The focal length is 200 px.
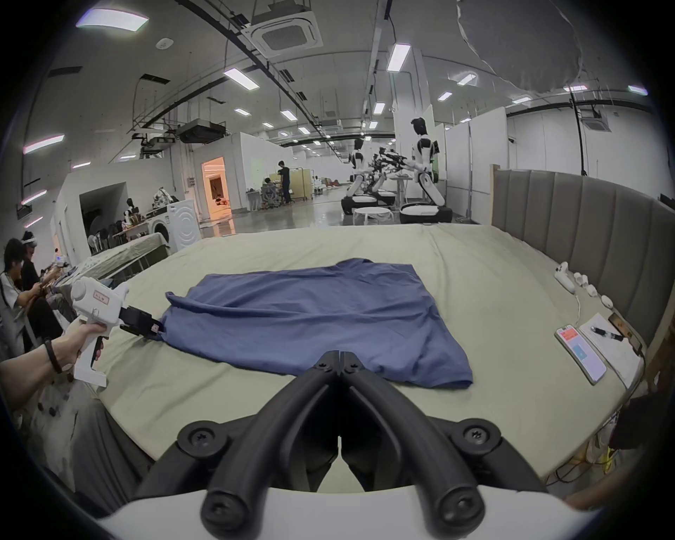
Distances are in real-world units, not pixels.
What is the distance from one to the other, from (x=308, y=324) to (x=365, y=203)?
3732 millimetres

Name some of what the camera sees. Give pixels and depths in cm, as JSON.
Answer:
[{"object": "shirt", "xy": [311, 318], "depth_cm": 35.9}]

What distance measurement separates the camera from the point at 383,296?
1.338 feet

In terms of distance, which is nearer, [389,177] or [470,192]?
[470,192]

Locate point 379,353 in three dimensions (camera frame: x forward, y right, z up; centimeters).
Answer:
(26.6, 6.0, -11.9)

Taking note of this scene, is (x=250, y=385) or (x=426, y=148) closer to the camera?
(x=250, y=385)

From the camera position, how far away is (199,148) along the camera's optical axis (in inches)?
223.56

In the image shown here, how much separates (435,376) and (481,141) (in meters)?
3.429

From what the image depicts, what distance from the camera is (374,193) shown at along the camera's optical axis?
460.3cm

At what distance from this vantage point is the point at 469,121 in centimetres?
216.9

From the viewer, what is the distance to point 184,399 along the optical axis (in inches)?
7.67

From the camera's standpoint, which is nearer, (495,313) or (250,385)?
(250,385)

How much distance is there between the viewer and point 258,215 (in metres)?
5.732

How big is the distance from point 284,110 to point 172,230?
6.430 metres

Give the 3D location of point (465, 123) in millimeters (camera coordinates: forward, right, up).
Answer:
(2301, 2157, 2461)

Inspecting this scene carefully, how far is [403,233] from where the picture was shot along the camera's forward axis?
875mm

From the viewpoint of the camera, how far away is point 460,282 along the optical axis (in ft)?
1.436

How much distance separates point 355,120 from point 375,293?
8.943 meters
